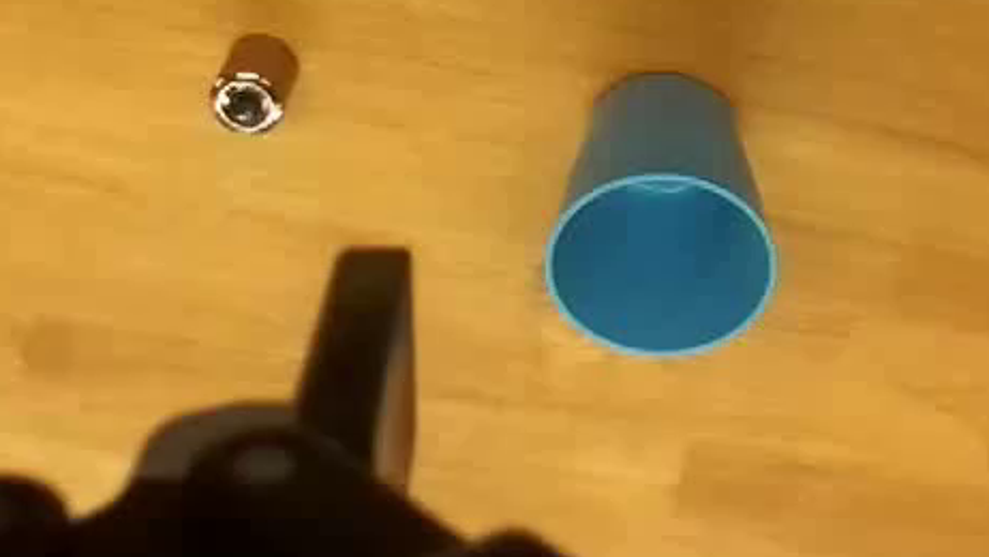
Quick one: is the cup at column 658, row 238 under 0.05 m wide?
No.
please estimate depth for the cup at column 658, row 238
Answer in m. Tell me briefly.
Depth: 0.575 m.
